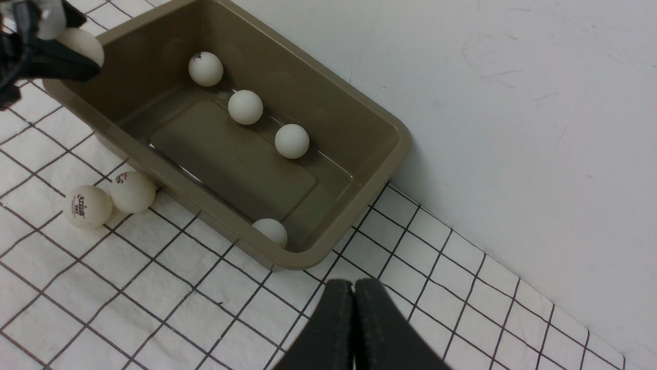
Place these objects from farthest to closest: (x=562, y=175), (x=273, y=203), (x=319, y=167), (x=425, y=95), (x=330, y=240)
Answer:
(x=319, y=167), (x=273, y=203), (x=425, y=95), (x=562, y=175), (x=330, y=240)

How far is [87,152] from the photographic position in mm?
479

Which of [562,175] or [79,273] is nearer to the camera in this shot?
[79,273]

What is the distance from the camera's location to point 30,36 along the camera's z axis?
29.3 cm

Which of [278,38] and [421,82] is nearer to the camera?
[421,82]

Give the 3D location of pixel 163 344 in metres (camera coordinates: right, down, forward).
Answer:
(-0.149, 0.129, 0.399)

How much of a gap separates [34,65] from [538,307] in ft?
1.753

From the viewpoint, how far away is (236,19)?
20.61 inches

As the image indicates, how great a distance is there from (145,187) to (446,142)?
1.007 ft

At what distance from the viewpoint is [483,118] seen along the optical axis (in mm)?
457

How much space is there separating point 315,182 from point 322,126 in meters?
0.067

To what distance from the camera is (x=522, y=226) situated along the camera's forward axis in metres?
0.511

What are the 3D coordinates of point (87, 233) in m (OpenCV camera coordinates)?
(-0.232, 0.037, 0.433)

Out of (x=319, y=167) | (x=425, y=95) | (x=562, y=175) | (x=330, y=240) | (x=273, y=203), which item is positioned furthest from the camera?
(x=319, y=167)

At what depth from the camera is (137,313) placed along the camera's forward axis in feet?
1.332

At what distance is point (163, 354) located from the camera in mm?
394

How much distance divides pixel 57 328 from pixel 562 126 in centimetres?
46.3

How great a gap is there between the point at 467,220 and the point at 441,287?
88mm

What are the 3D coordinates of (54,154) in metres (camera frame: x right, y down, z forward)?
(-0.283, -0.039, 0.467)

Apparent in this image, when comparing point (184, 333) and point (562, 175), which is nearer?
point (184, 333)

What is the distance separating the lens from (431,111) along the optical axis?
0.486m

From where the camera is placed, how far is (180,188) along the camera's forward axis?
385 millimetres

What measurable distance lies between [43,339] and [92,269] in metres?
0.067
